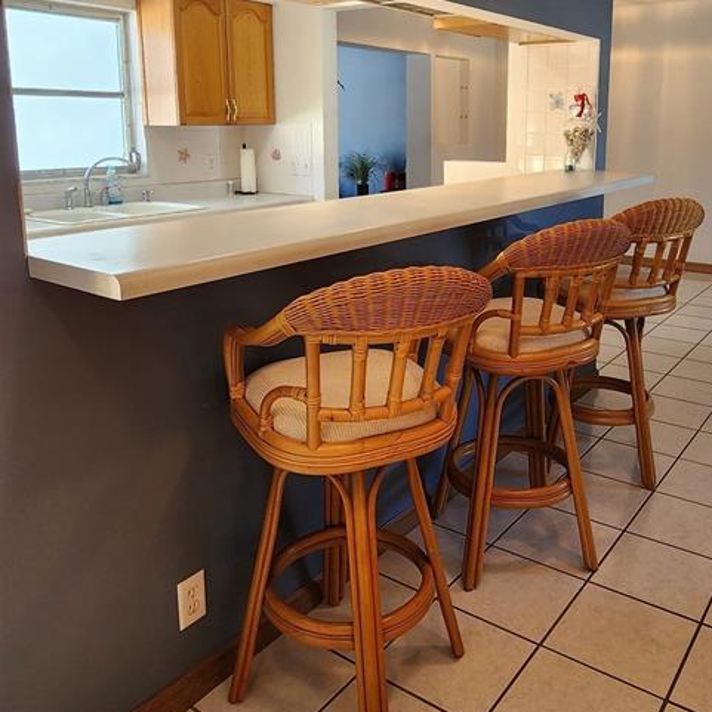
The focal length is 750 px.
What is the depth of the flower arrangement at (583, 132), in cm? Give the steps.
Edges: (586, 93), (568, 173)
Physical size ~ 38.4 cm
Size in pixels = sqrt((586 - 568)**2 + (173 - 93)**2) = 82 px
Depth = focal length * physical size / size in pixels = 750 * 38.4 / 82 = 351.2 cm
